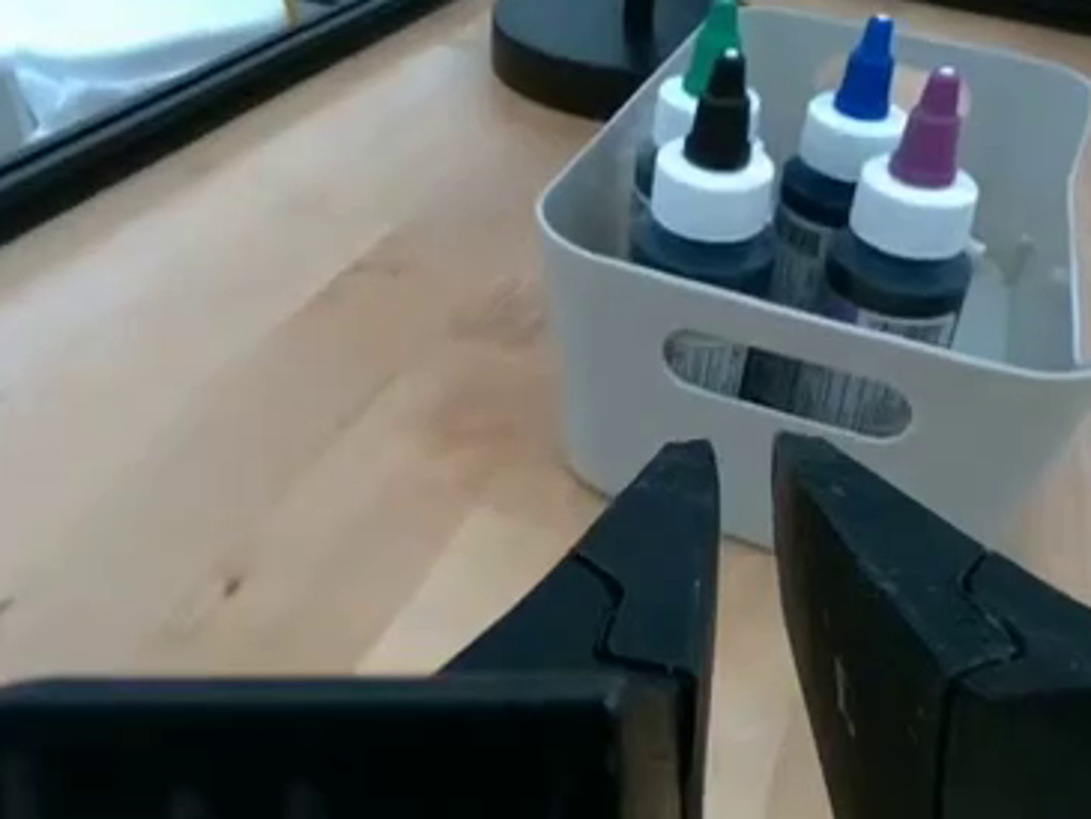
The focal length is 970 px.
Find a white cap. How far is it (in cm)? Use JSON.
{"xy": [709, 204], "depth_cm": 21.9}
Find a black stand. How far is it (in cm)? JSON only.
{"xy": [590, 28], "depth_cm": 49.2}
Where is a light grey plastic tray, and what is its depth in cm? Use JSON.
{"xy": [1002, 396], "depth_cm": 20.3}
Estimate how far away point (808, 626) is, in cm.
9.0
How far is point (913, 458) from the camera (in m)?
0.220
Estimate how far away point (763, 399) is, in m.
0.245
